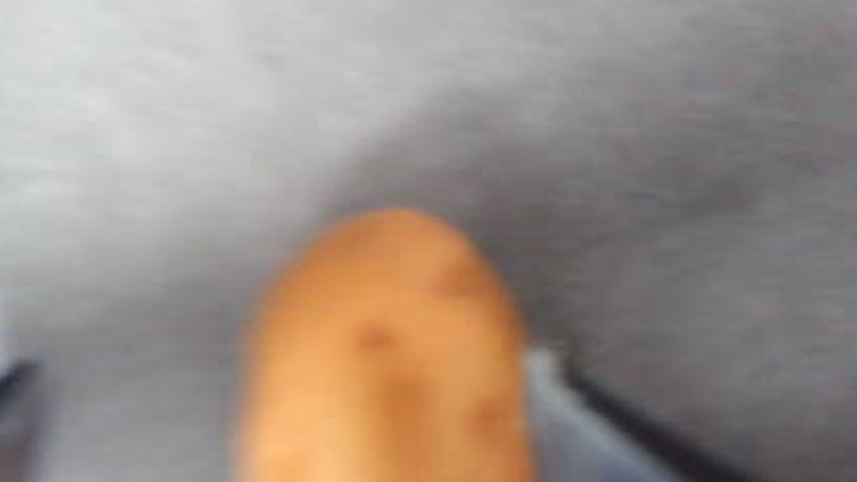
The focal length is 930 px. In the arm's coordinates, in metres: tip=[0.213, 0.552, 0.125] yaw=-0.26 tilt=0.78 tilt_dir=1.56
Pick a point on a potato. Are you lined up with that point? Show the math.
Potato: pixel (392, 439)
Spot straight below the gripper: (344, 417)
Offset right in the image ~ 0.008 m
Offset up in the image ~ -0.004 m
Image right, in the arm's axes = (cos(yaw), sin(yaw)) = (cos(-0.26), sin(-0.26)) = (0.966, -0.257)
Image up, in the arm's axes = (-sin(yaw), cos(yaw)) = (0.257, 0.966)
Move = offset right * image right + offset up * image up = 0.008 * (0.966, -0.257) + (-0.004) * (0.257, 0.966) = (0.007, -0.006) m
New position = tip + move = (0.213, 0.552) + (0.007, -0.006) = (0.220, 0.546) m
Length of the move = sqrt(0.007**2 + (-0.006)**2) = 0.009 m
Lined up (within 0.02 m)? 0.009 < 0.02, so yes
